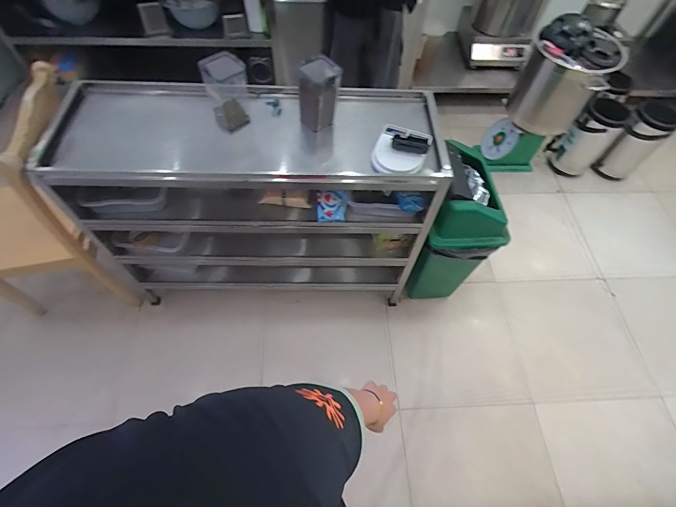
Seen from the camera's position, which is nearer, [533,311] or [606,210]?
[533,311]

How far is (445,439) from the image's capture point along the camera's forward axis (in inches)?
56.83

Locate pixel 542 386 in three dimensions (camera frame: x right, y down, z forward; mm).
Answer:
(933, 609, 1659)

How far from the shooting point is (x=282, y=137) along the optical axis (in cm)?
126.4

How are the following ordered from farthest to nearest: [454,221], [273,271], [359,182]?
[273,271] > [454,221] > [359,182]

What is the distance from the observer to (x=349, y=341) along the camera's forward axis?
1855 millimetres

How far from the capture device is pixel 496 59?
8.036 feet

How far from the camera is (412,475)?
4.570ft

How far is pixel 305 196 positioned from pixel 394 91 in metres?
0.455

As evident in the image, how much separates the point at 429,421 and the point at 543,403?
1.900 ft

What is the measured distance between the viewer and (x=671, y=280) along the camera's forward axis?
2133 millimetres

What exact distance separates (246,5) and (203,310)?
64.73 inches

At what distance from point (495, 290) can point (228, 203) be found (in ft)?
4.556

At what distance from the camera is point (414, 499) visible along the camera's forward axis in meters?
1.374

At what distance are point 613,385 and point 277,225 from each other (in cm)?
160.1

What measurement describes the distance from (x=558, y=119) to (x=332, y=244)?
1.380 m

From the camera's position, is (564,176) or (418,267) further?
(564,176)

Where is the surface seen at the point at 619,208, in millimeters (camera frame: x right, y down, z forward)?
(1688, -268, 2179)

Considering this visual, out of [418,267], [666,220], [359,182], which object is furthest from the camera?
[666,220]

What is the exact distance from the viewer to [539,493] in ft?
4.865

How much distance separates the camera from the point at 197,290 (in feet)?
5.592

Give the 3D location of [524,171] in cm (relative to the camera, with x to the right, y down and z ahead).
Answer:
(119.4, -52.3, 232.5)

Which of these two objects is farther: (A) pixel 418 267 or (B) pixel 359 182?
(A) pixel 418 267
